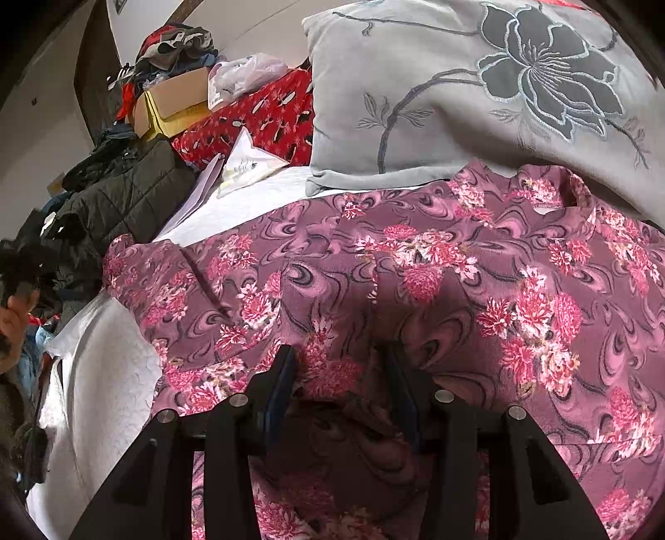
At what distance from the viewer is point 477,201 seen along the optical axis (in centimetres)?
16.1

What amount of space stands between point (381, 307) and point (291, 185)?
0.895ft

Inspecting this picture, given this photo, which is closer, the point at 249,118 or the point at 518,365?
the point at 518,365

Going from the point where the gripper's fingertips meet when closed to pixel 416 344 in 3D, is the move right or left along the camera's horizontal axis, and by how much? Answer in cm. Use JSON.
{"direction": "right", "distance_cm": 3.6}

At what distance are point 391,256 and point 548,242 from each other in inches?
4.18

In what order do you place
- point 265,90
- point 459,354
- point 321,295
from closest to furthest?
point 459,354
point 321,295
point 265,90

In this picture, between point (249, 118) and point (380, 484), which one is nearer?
point (380, 484)

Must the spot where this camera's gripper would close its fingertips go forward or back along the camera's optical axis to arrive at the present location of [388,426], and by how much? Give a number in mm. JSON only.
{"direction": "back", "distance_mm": 36}

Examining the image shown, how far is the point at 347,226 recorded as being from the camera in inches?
7.24

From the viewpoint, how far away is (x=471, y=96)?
15.3cm

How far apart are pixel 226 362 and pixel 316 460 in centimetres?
7.2

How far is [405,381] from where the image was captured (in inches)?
3.27

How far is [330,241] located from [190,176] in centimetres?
48.6

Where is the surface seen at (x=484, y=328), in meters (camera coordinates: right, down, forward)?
(0.069, 0.022, 0.103)

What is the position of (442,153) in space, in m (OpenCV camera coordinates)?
(0.098, -0.119, 0.199)

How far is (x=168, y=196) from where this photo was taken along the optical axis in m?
0.402

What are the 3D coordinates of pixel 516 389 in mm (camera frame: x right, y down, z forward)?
(75, 45, 80)

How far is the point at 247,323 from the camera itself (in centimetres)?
14.8

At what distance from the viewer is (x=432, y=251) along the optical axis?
0.142m

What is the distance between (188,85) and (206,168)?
0.358 metres

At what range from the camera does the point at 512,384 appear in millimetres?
82

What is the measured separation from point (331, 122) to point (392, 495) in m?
0.301

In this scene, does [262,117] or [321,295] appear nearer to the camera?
[321,295]

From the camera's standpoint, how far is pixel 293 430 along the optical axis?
98 mm

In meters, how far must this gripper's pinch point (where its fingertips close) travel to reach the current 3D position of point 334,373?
0.020

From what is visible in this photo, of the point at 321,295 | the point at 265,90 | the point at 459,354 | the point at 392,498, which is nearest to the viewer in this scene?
the point at 392,498

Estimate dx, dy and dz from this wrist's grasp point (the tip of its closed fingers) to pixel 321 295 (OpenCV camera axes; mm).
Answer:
(-9, -29, 7)
